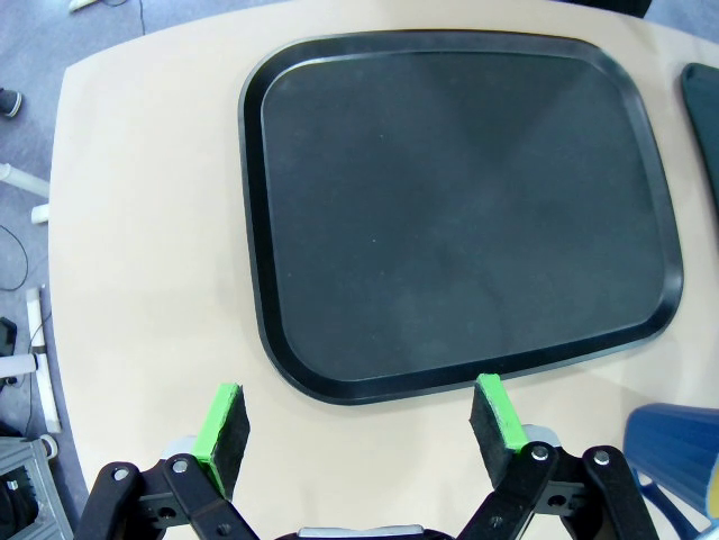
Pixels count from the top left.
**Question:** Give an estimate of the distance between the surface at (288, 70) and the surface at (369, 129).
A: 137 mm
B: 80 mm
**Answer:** B

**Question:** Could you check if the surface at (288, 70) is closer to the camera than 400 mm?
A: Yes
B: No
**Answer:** A

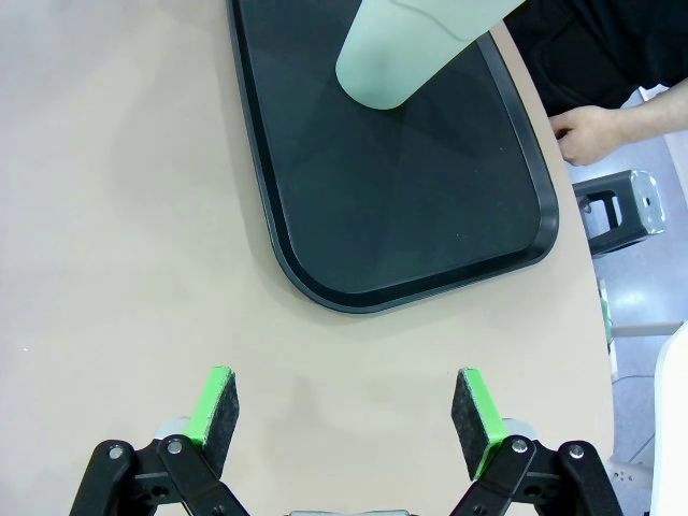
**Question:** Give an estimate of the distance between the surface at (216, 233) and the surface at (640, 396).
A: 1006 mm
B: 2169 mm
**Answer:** B

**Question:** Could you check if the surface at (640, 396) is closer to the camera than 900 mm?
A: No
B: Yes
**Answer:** A

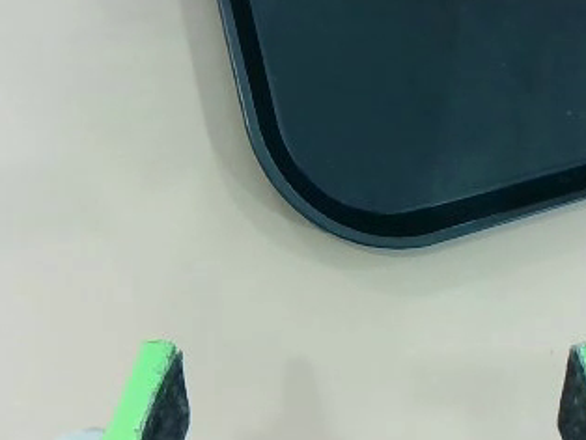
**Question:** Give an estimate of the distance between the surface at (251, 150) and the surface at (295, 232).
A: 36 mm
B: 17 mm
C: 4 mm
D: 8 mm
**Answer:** A

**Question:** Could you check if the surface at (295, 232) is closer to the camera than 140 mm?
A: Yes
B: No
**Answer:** B

